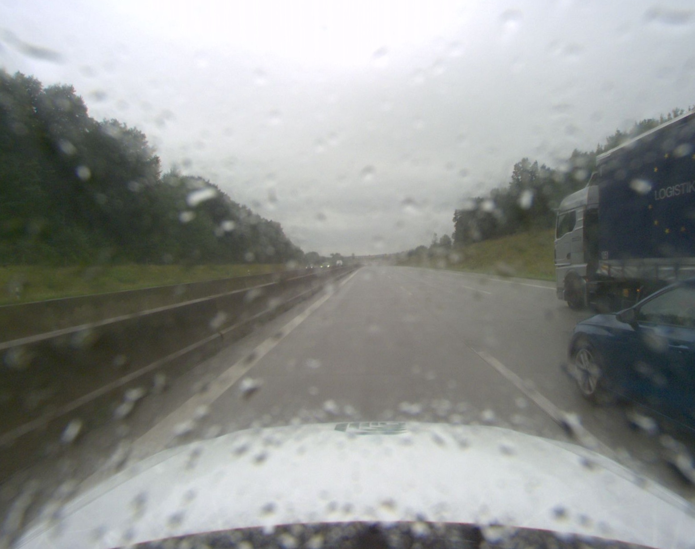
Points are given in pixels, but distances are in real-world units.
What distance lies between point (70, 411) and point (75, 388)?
0.20 meters

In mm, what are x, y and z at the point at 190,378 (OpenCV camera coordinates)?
(-2090, 1362, 5943)

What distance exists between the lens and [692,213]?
7527 mm

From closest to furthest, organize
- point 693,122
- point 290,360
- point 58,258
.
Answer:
point 290,360 → point 693,122 → point 58,258

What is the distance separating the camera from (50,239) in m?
58.7

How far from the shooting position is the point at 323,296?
61.2ft

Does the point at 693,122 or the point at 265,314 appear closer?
the point at 693,122

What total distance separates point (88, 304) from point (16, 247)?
49.4 m

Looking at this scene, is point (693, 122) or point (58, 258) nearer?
point (693, 122)

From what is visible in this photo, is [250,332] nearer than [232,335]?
No

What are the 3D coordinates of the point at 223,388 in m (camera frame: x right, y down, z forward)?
(-1.54, 1.39, 5.52)

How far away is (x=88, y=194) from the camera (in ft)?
213

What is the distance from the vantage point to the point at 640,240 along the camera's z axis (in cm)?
910

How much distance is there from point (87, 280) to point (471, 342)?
1681 inches

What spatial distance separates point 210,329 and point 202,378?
5.82 ft

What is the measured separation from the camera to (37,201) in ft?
183

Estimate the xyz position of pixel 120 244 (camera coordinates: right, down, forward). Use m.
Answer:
(-38.83, -5.22, 75.82)

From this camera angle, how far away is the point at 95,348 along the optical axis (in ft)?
14.5

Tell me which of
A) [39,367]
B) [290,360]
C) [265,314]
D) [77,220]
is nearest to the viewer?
[39,367]

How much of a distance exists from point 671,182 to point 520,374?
5.69 m

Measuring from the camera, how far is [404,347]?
754 centimetres

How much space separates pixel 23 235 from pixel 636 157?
61304 millimetres

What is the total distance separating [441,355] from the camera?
6.85 m
